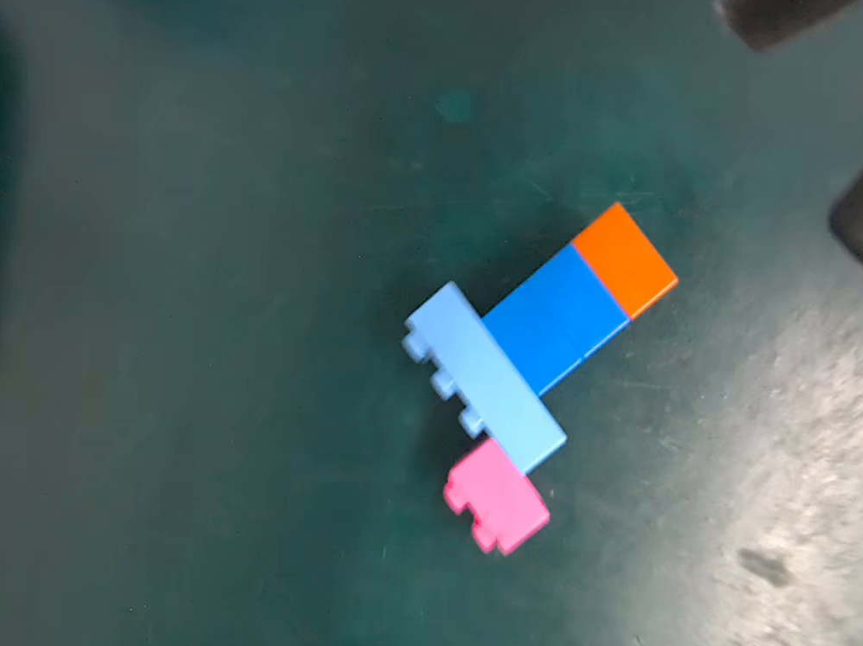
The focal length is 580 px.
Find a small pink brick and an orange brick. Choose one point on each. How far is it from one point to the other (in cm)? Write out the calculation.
Small pink brick: pixel (485, 482), depth: about 19.0 cm
Orange brick: pixel (612, 244), depth: about 17.8 cm
Gap in the image plane: about 7.9 cm
Depth gap = 19.0 - 17.8 = 1.2 cm
Distance = sqrt(gap in the image plane^2 + depth gap^2) = sqrt(7.9^2 + 1.2^2) = 8.0 cm
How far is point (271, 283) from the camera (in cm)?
23.3
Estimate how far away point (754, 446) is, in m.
0.213
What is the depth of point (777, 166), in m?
0.210
